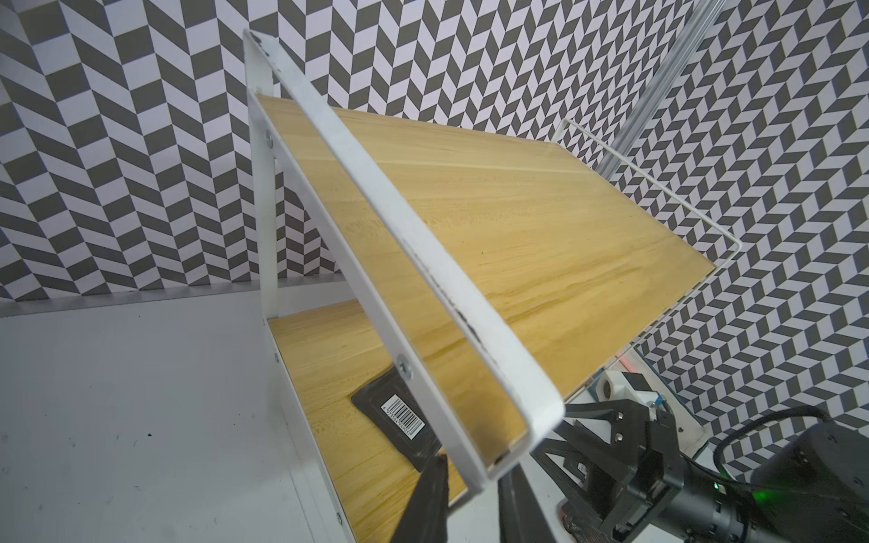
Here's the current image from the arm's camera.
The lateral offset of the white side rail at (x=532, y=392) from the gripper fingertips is 1.9 cm to the right.
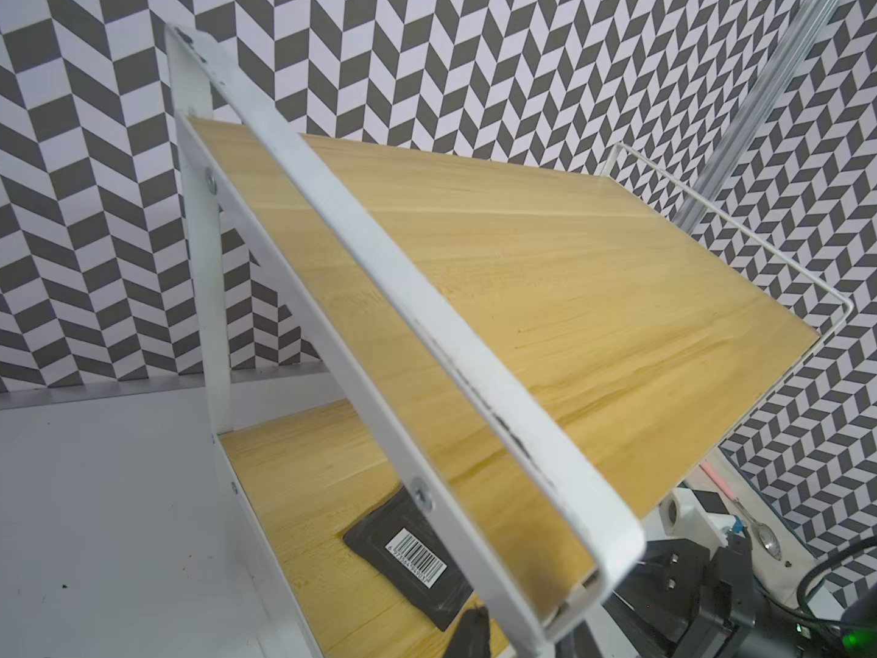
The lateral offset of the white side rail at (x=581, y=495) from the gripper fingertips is 1.6 cm to the right.
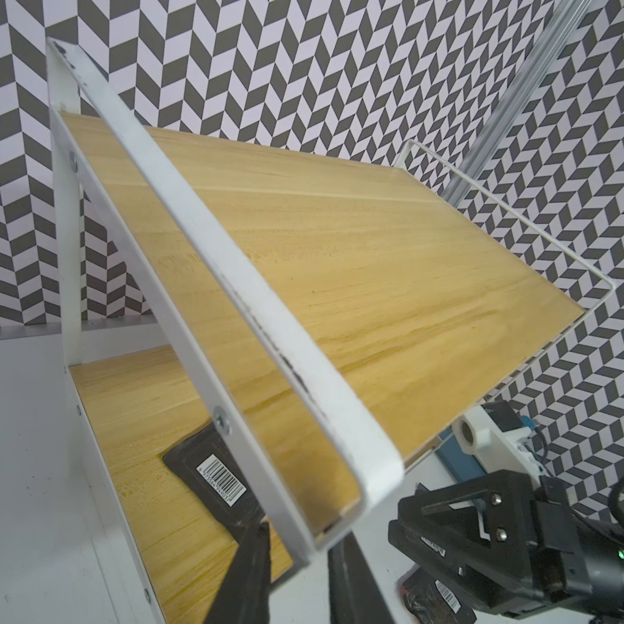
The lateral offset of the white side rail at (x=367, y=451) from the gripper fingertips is 1.8 cm to the right.
